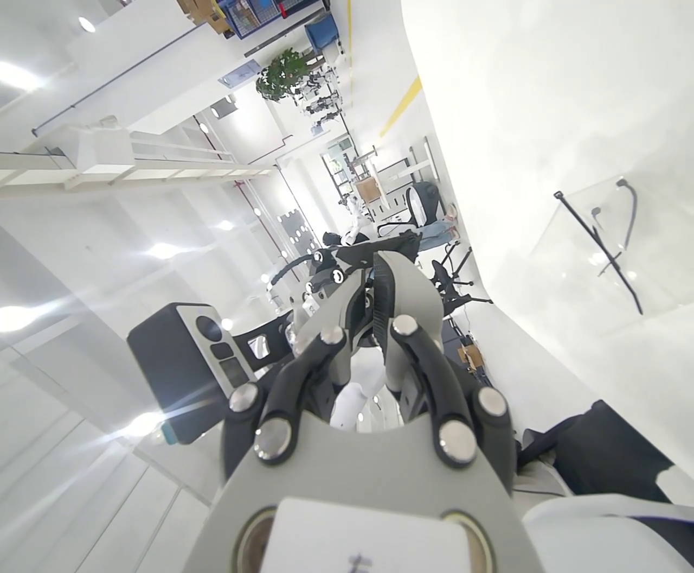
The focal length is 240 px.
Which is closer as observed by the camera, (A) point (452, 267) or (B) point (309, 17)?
(A) point (452, 267)

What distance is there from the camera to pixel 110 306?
3.799 m

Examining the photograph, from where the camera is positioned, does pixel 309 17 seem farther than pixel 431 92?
Yes

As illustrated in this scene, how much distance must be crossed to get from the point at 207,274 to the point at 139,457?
2.987 meters

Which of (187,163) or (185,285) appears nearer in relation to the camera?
(185,285)

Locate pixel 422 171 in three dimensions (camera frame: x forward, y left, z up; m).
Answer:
(3.003, -0.682, 1.198)

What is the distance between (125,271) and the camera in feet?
13.771

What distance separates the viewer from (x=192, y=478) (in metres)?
3.522

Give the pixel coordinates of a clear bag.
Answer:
(608, 244)

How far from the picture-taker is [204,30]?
3.860 metres

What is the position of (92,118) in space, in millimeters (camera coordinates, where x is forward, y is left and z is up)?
(4058, 4645, 2528)

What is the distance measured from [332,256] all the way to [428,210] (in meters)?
2.799

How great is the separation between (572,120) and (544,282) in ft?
0.652

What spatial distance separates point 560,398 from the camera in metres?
2.072

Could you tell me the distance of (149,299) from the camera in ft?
13.672

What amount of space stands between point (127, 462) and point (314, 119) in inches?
290.14

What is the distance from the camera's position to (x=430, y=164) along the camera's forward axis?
101.86 inches

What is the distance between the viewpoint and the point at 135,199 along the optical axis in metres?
4.564
